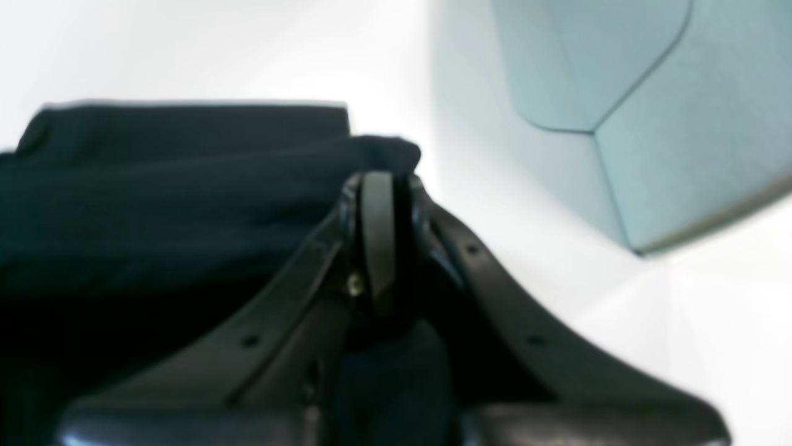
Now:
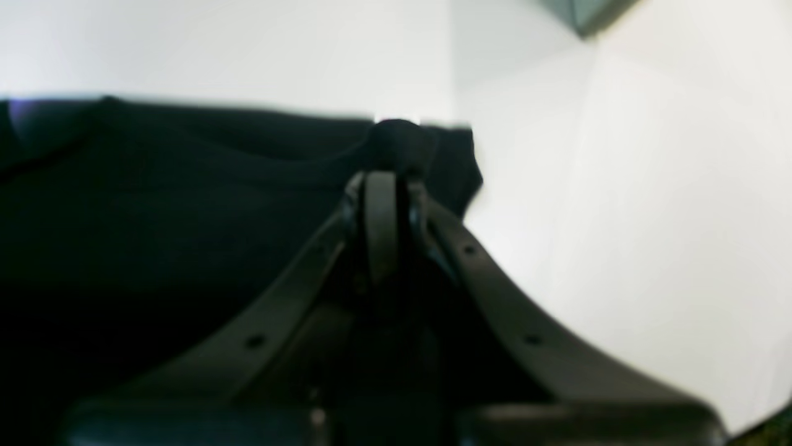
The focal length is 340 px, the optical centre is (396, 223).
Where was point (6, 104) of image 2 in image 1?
out of view
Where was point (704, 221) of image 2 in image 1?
out of view
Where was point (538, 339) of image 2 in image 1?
on the gripper
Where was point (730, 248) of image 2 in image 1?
out of view
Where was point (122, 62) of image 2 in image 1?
out of view
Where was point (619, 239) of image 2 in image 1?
out of view
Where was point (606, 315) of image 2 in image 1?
out of view
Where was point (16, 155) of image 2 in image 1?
out of view
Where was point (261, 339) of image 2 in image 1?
on the gripper
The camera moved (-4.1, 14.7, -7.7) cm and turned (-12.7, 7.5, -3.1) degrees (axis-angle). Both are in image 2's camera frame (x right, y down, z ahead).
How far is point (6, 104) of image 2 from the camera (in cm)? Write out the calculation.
In image 1: out of view, so can't triangulate
Depth ≈ 17.1 cm
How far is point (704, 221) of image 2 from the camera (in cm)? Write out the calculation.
In image 1: out of view, so can't triangulate
Depth ≈ 30.6 cm
